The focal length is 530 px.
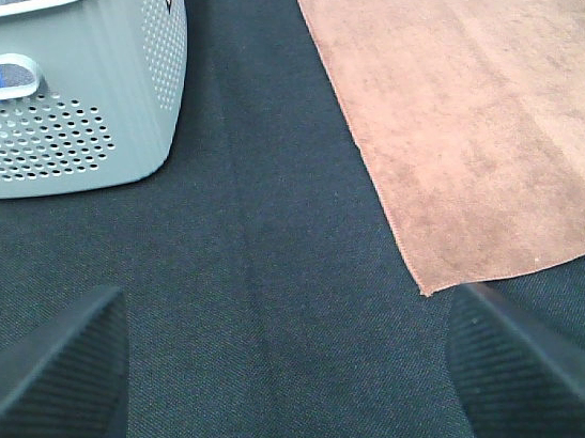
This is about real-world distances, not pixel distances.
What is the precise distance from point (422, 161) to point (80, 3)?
0.303m

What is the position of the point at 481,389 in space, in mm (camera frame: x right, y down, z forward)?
(37, 33, 107)

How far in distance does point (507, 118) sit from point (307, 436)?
1.119 ft

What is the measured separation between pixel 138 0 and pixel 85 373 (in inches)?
13.44

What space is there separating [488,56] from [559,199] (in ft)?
0.638

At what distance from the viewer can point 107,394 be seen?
0.110 metres

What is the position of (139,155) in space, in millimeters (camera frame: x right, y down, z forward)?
(-130, -54, 446)

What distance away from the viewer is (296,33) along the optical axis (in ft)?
1.954

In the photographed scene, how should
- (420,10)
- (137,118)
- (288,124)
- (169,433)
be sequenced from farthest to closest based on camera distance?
(420,10) > (288,124) > (137,118) > (169,433)

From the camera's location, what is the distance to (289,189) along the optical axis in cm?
46.1

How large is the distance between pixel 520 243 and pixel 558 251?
0.090ft

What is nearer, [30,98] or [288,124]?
[30,98]

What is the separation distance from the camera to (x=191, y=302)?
0.400 meters

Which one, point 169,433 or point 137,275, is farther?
point 137,275

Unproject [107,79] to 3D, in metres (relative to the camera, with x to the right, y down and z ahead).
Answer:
(-0.132, -0.100, 0.371)

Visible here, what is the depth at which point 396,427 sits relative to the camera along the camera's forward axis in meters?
0.343

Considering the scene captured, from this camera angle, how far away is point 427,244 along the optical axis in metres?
0.422

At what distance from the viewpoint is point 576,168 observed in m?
0.460

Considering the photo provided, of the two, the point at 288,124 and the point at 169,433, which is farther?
the point at 288,124

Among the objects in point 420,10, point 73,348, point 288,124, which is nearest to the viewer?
point 73,348

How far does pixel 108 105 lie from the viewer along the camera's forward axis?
0.390m

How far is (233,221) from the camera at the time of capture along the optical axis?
443 mm

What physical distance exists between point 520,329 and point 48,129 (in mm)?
385
